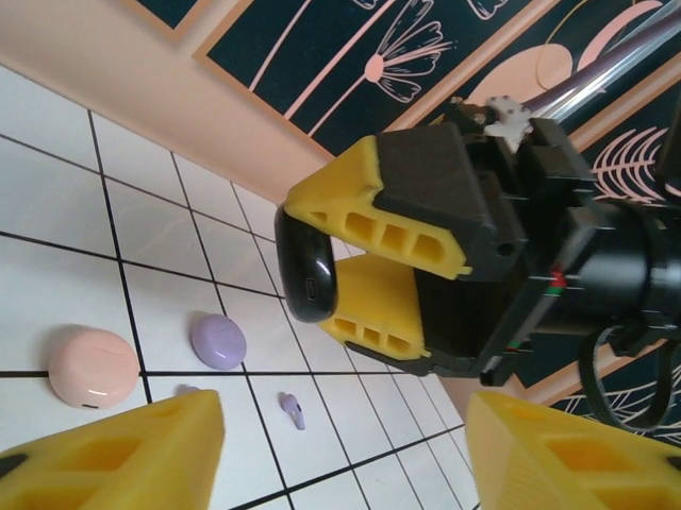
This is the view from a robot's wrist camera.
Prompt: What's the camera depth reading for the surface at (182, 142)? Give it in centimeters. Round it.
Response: 54 cm or so.

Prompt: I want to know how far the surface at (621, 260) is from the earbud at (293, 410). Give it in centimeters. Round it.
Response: It comes to 30 cm.

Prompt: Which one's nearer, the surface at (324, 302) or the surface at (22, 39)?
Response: The surface at (324, 302).

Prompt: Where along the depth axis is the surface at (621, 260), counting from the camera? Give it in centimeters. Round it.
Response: It's roughly 15 cm from the lens.

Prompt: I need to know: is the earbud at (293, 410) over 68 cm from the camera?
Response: no

